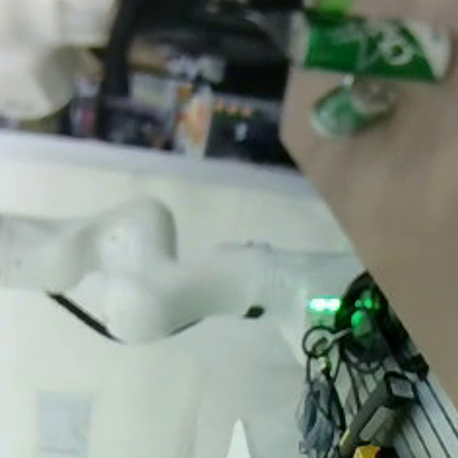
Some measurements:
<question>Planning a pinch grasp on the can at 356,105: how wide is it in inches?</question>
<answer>2.1 inches</answer>
